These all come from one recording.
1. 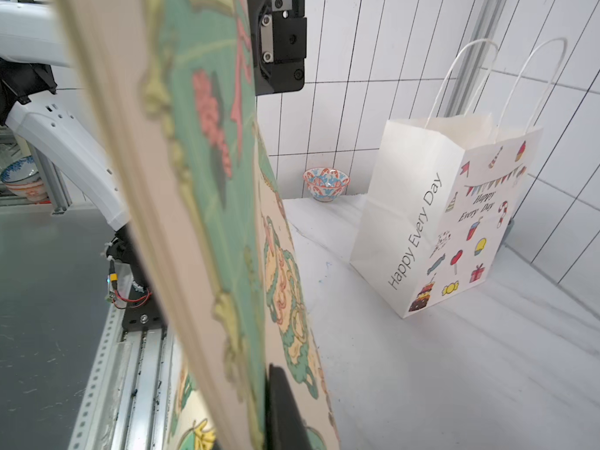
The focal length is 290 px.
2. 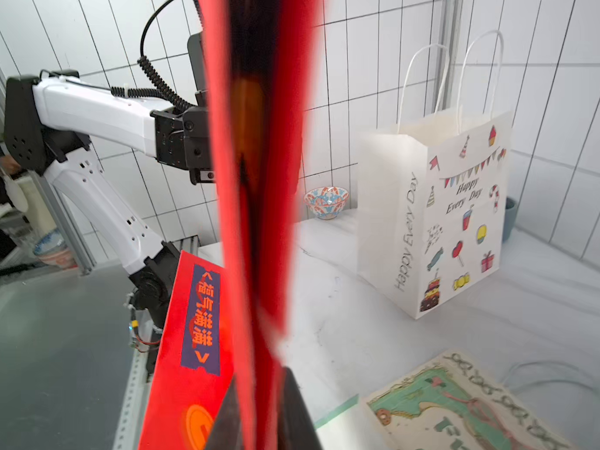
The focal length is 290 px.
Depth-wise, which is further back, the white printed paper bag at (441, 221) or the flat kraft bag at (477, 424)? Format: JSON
{"answer": "white printed paper bag"}
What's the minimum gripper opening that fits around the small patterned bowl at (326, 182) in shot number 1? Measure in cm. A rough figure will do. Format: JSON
{"answer_cm": 11}
